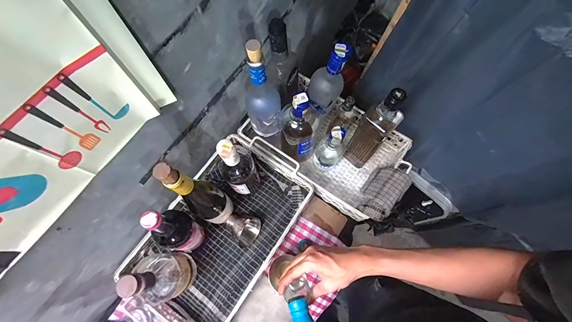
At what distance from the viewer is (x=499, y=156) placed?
0.63m

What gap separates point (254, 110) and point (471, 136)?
535mm

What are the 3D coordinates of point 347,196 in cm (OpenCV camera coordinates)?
(16.2, 9.4, 69.6)

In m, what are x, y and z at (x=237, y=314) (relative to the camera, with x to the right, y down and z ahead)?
(-0.109, 0.343, 0.586)

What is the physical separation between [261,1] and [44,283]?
0.59m

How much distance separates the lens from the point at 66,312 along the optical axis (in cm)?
49.3

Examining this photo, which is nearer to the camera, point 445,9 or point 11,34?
point 11,34

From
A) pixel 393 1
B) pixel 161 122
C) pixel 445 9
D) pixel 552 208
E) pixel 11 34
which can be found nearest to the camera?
pixel 11 34

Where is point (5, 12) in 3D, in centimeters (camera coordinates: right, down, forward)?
(-21.3, -11.3, 19.8)

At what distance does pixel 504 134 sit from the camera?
1.902 feet

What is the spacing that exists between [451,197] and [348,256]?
0.57m

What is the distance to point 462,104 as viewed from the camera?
0.60 m

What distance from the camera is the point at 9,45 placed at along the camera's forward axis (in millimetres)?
213

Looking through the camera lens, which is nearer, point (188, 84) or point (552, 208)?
point (188, 84)

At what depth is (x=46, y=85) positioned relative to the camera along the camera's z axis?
0.836 ft

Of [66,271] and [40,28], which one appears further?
[66,271]

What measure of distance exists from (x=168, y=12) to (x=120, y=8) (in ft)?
0.21

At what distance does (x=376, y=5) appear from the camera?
105.3 centimetres

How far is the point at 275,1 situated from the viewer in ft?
1.73

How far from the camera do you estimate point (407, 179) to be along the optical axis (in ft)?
2.01

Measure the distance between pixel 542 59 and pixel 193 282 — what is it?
810mm

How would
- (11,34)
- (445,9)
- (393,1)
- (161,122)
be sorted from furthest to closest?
(393,1) → (445,9) → (161,122) → (11,34)

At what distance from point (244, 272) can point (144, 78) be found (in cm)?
47.6
